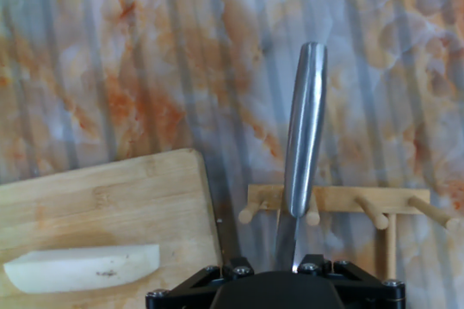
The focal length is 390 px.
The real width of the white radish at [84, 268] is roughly 34mm.
